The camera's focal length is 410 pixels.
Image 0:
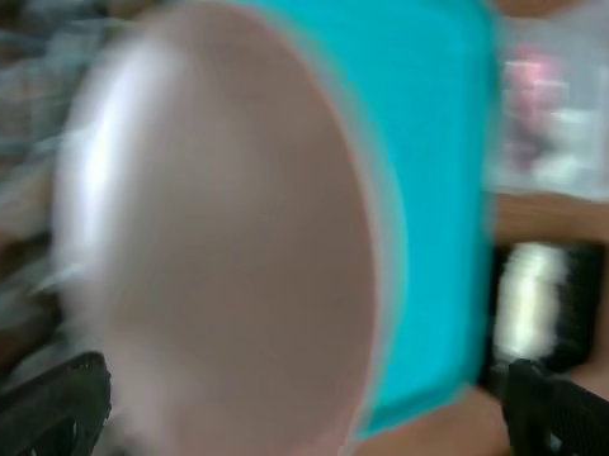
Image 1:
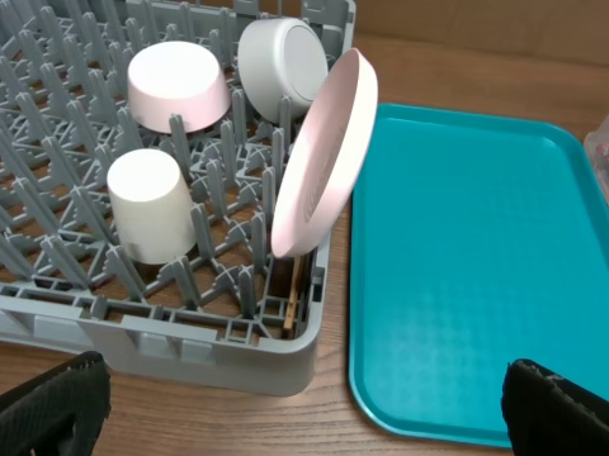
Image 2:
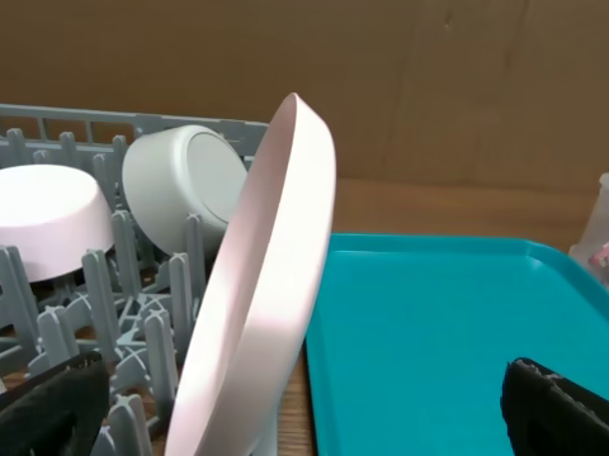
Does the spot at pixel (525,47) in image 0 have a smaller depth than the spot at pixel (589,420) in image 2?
no

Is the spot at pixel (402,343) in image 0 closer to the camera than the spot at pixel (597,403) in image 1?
no

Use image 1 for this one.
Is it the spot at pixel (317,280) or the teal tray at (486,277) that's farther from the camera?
teal tray at (486,277)

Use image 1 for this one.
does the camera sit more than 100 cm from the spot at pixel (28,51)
no

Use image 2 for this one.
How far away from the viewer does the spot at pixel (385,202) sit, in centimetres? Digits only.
56.7

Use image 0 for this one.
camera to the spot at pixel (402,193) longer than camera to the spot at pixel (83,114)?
yes

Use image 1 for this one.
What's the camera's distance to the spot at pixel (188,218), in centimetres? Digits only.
36.5

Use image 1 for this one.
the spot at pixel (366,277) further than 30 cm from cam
yes

